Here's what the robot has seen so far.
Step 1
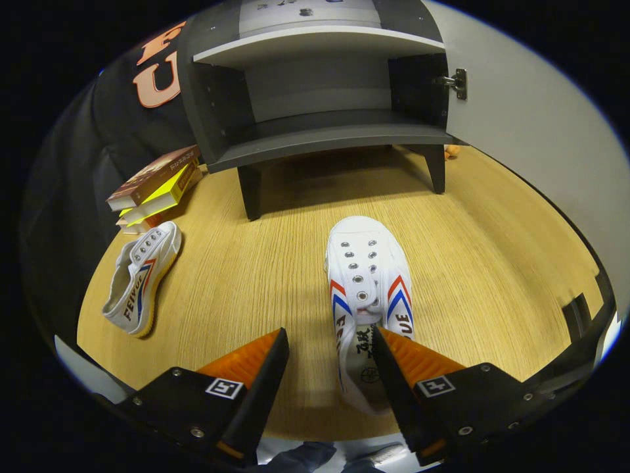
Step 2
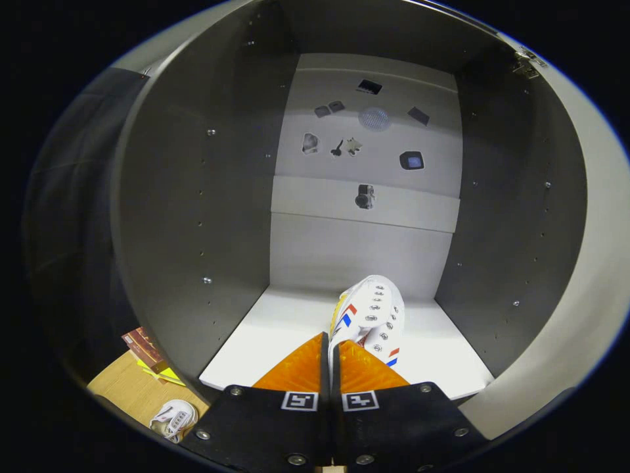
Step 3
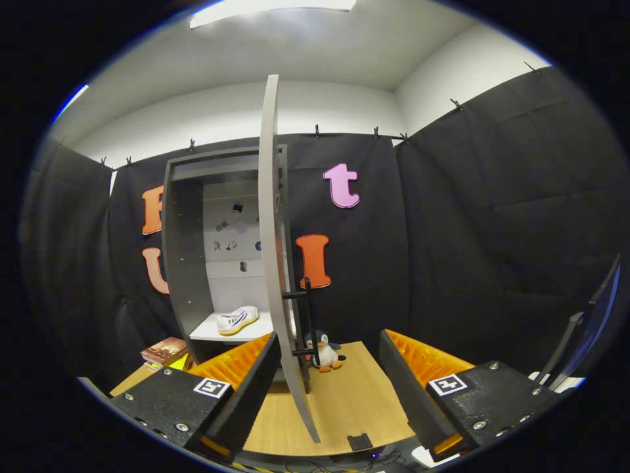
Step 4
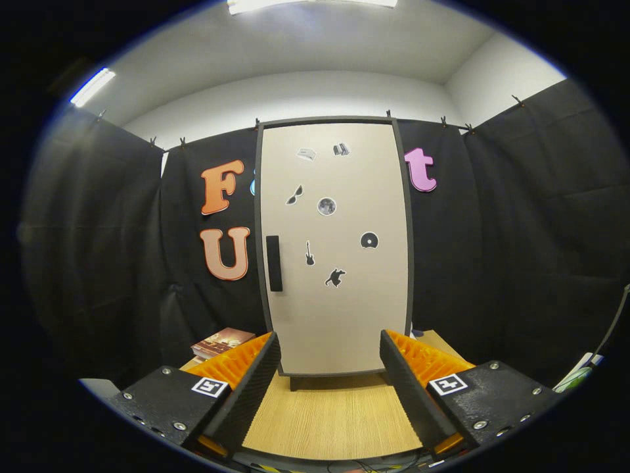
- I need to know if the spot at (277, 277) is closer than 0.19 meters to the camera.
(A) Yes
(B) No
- (B) No
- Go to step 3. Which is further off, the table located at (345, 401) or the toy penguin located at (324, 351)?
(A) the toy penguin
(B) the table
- (A) the toy penguin
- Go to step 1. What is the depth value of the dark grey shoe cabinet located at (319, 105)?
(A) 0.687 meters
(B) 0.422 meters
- (B) 0.422 meters
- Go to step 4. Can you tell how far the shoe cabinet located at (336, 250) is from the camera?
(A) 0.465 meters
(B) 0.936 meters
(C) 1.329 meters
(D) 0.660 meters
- (A) 0.465 meters
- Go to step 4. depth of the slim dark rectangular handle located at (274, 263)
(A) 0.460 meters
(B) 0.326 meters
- (A) 0.460 meters
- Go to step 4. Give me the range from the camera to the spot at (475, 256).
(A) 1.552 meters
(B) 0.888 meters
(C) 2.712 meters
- (B) 0.888 meters
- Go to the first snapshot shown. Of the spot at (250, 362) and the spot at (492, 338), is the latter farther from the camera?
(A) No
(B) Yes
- (B) Yes
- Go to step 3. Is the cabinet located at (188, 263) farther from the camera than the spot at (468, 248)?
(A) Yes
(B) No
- (B) No
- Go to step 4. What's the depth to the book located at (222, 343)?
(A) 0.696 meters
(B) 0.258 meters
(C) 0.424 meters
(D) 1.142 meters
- (A) 0.696 meters
